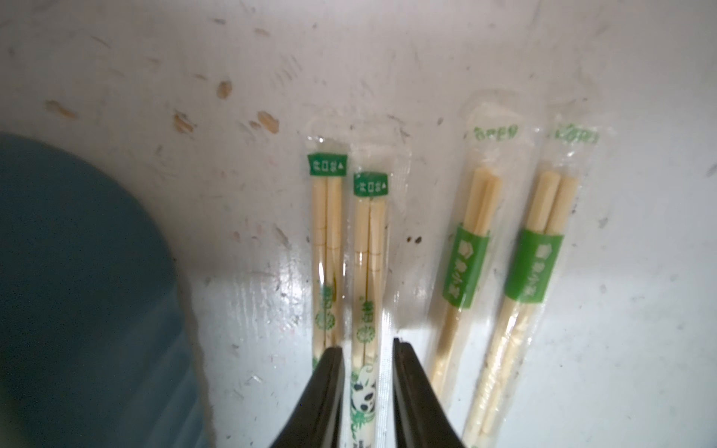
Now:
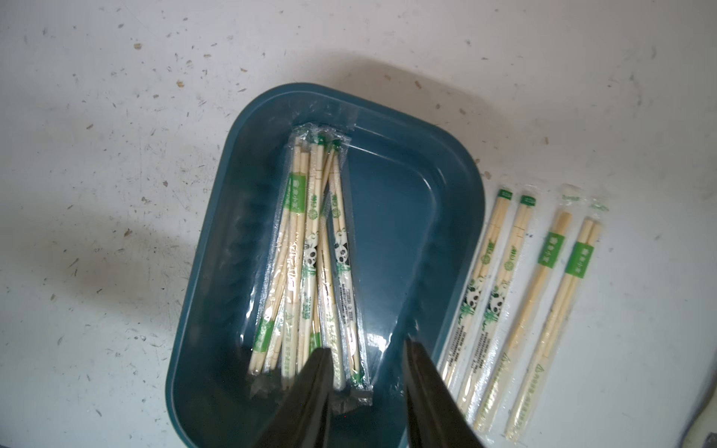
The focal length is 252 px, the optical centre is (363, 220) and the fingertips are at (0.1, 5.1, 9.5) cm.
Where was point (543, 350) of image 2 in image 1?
[481, 423]
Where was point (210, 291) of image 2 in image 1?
out of view
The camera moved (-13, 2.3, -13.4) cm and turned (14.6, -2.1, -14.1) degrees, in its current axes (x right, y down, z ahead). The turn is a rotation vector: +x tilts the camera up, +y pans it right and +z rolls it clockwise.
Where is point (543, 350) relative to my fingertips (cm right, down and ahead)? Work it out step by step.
Same point in image 1: (481, 423)
Lens distortion: small
Without the rotation = (481, 423) rotated by (-14.6, 2.1, 14.1) degrees = (452, 602)
Disparity in y = 602 − 350 = 252 px
Pixels from centre = 602 − 220 = 382 px
Depth = (focal length × move down − pixels from centre × move ahead) ÷ disparity = (252 × 2.3 − 382 × (-13.4)) ÷ 252 = (579.6 − (-5118.8)) ÷ 252 = 5698.4 ÷ 252 = 22.6 cm
Right of the camera ≈ 16.3 cm
Down from the camera ≈ 11.0 cm
From the fingertips = (right, down, depth) − fingertips = (16.3, 11.0, 22.6) − (0.1, 5.1, 9.5) = (16.2, 5.9, 13.1) cm
Between the fingers? no
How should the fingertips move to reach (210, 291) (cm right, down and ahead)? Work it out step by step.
Same point in image 1: out of view, so can't triangulate
Depth by eye ≈ 18.4 cm
Right of the camera ≈ -11.3 cm
Down from the camera ≈ 4.9 cm
From the fingertips = (right, down, depth) − fingertips = (-11.3, 4.9, 18.4) − (0.1, 5.1, 9.5) = (-11.4, -0.2, 8.9) cm
Between the fingers? no
